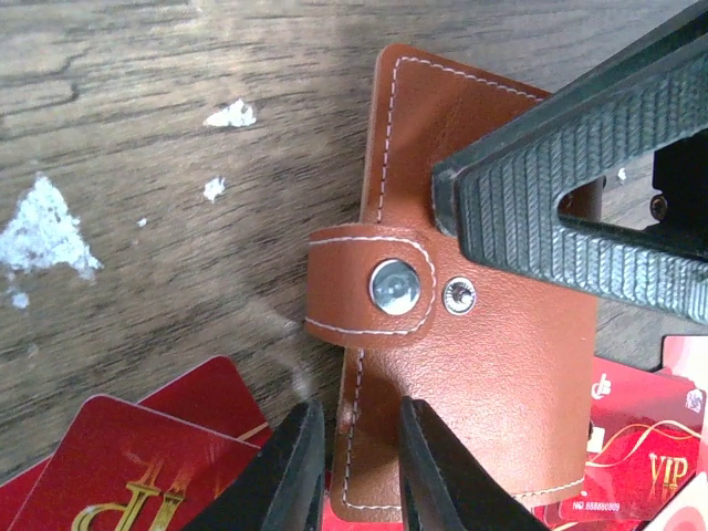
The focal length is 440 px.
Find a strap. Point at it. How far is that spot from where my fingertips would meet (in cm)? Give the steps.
Where the fingertips would meet: at (361, 427), depth ≈ 9.5 cm
Strap: at (371, 290), depth ≈ 7.6 cm
Ahead = object depth − fingertip depth = 7.6 − 9.5 = -1.9 cm
Right of the fingertips ≈ 0.2 cm
Down from the fingertips ≈ -3.1 cm
Straight-line distance = √(ahead² + right² + down²) = √((-1.9)² + 0.2² + (-3.1)²) = 3.6 cm
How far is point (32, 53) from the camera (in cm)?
7.5
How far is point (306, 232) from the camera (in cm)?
10.0
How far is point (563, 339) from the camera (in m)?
0.111
